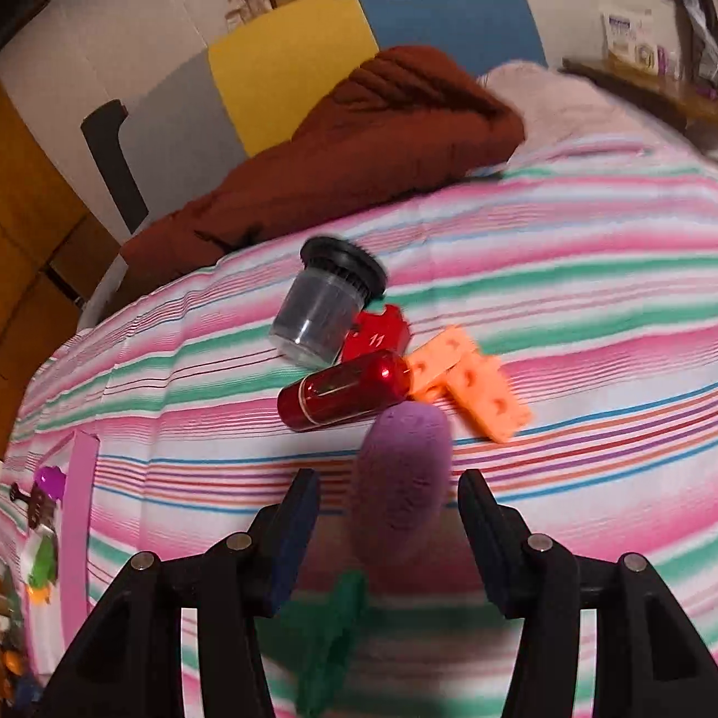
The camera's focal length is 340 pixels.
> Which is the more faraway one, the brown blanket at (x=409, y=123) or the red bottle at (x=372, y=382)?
brown blanket
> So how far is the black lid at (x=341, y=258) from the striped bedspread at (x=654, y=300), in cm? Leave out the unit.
19.1
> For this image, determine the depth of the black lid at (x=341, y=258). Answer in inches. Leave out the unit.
6.8
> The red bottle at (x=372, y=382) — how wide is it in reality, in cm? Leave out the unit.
2.5
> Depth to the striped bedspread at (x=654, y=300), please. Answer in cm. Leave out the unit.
15.6
